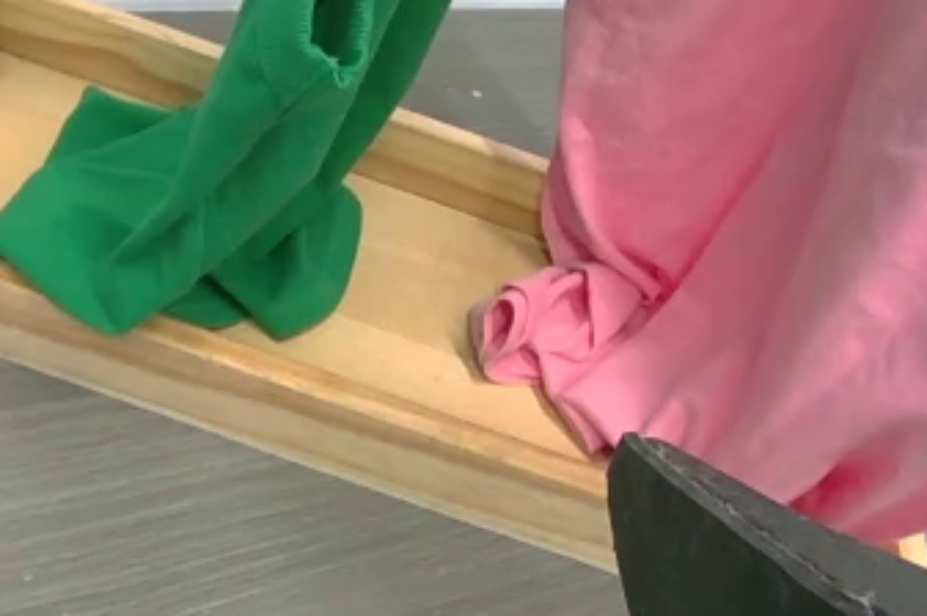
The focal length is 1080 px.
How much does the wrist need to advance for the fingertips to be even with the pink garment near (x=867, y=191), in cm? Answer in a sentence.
The pink garment is 22 centimeters ahead.
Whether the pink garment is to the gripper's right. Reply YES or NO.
YES.
